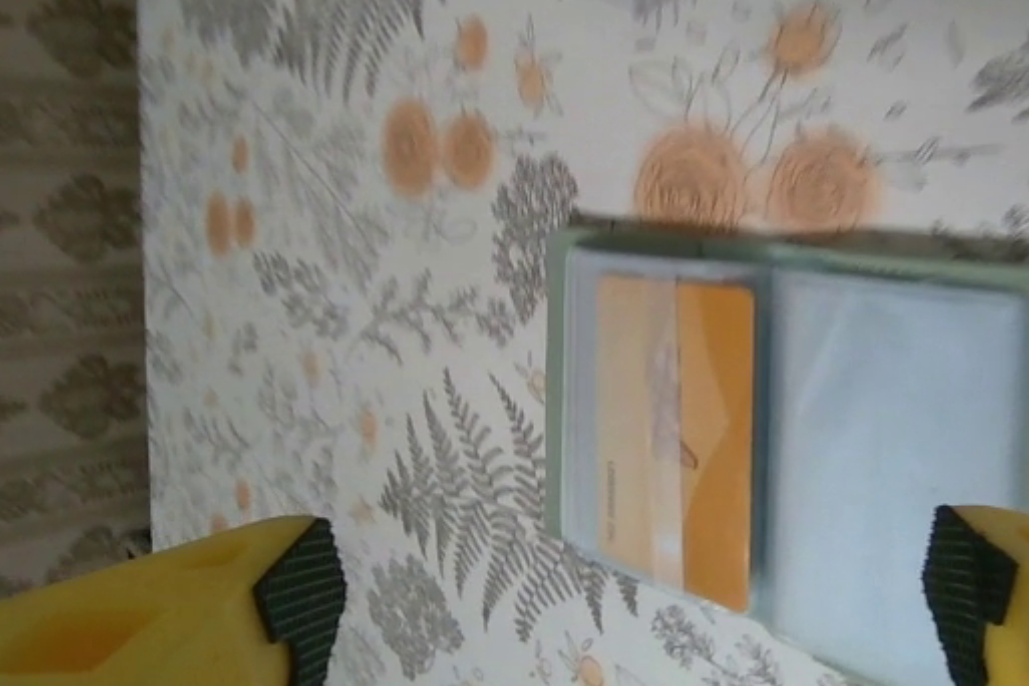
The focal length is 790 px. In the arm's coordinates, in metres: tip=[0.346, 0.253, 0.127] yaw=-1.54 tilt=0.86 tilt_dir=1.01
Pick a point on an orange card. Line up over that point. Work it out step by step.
Orange card: pixel (668, 430)
Going straight down, the gripper lands at: (958, 409)
Offset right in the image ≈ -0.076 m
Offset up in the image ≈ -0.014 m
Image right, in the arm's axes = (cos(yaw), sin(yaw)) = (cos(-1.54), sin(-1.54)) = (0.031, -1.000)
Image up, in the arm's axes = (-sin(yaw), cos(yaw)) = (1.000, 0.031)
Move = offset right × image right + offset up × image up = -0.076 × (0.031, -1.000) + (-0.014) × (1.000, 0.031) = (-0.016, 0.076) m
Target = tip + move = (0.346, 0.253) + (-0.016, 0.076) = (0.330, 0.329) m
Length of the move = √((-0.016)² + 0.076²) = 0.078 m
Lined up before the move (within 0.02 m)? 0.078 ≥ 0.02, so no
